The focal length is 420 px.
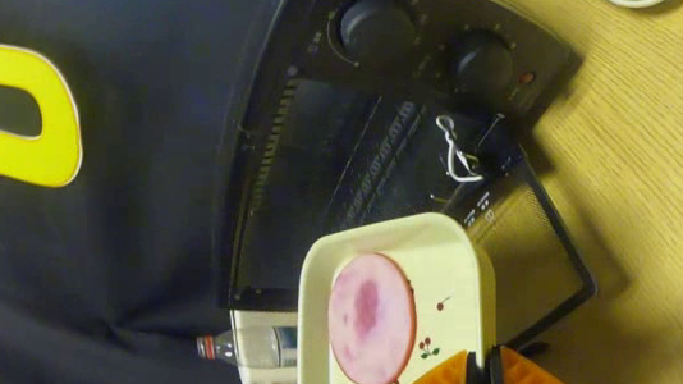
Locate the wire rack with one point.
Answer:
(374, 150)

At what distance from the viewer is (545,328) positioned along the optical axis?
18.9 cm

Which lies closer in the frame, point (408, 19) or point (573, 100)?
point (408, 19)

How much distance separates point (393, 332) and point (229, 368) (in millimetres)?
1034

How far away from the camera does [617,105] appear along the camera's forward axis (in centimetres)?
19.7

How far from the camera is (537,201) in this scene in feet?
0.69

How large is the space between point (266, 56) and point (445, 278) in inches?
5.73

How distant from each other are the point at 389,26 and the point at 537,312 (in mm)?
187

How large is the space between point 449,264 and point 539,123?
0.527 ft

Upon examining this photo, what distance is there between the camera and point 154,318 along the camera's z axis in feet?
3.42

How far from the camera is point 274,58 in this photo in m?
0.20

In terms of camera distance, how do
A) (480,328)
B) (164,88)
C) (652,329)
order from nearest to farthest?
(480,328) < (652,329) < (164,88)

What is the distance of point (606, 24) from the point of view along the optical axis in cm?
20.2

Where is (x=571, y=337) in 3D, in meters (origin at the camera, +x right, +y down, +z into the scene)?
(0.137, 0.108, 0.214)

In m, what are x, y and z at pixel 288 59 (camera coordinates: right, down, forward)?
(-0.030, -0.073, 0.197)

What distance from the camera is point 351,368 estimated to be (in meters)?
0.21

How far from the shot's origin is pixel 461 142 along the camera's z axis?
0.821 feet

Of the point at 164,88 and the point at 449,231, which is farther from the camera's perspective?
the point at 164,88
